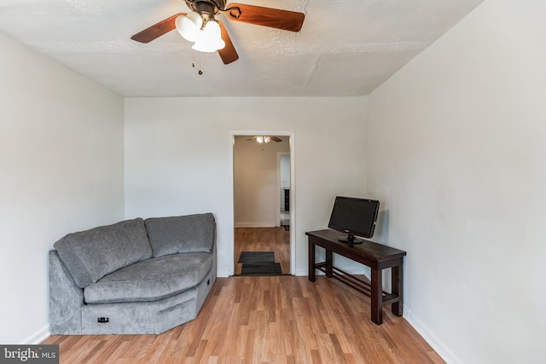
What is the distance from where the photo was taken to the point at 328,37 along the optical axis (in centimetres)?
193

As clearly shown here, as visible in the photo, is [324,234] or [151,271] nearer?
[151,271]

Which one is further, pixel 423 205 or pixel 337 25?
pixel 423 205

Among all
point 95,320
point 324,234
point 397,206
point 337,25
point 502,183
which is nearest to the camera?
point 502,183

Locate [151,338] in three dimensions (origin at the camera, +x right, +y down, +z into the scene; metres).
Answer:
(-1.04, 1.34, 2.16)

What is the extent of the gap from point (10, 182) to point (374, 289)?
10.2 feet

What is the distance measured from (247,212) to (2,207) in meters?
4.99

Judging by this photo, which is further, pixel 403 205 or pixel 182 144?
pixel 182 144

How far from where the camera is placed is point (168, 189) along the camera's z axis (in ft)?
11.3

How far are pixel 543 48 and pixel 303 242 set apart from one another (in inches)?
113

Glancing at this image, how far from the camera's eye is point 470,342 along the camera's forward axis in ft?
5.54

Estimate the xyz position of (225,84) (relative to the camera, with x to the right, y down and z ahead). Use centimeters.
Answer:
(-55, -113, 295)

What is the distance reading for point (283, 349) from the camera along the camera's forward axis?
2.01 metres

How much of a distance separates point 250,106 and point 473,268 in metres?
2.89

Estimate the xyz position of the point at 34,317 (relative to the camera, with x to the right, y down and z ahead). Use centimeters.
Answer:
(-196, 111, 208)

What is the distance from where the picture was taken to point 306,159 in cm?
349

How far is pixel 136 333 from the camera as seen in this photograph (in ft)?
7.23

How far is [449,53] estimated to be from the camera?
6.07 feet

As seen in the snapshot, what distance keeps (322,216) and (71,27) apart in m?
3.16

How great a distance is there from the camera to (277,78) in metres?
2.74

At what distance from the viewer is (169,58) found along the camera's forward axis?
226cm

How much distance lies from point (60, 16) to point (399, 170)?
3015 mm

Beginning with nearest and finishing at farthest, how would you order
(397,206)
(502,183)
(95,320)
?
(502,183), (95,320), (397,206)
